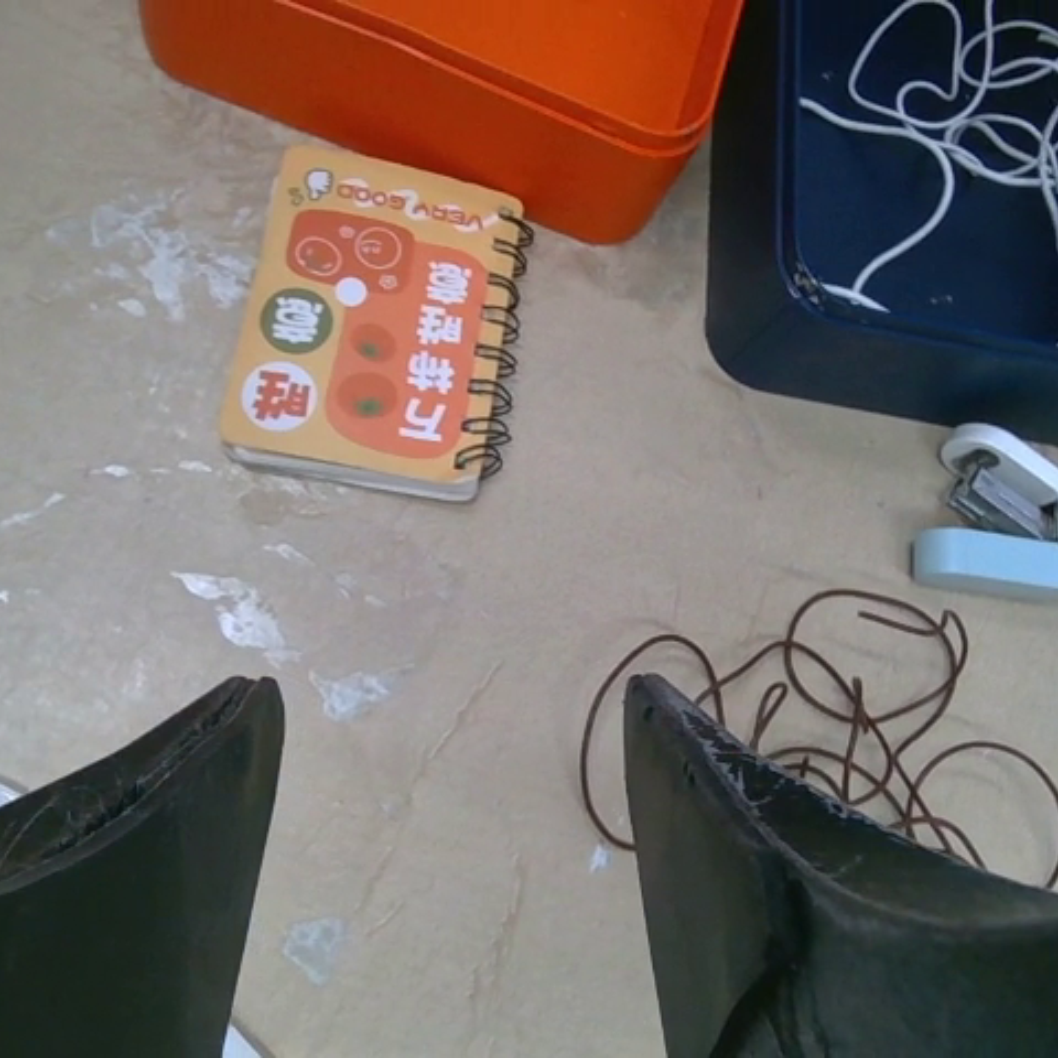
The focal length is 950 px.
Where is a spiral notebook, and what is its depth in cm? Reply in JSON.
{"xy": [371, 362], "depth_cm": 29.1}
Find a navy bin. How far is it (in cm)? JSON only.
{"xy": [825, 192], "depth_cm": 35.3}
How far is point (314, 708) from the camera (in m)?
0.28
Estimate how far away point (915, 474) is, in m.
0.34
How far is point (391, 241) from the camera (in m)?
0.30
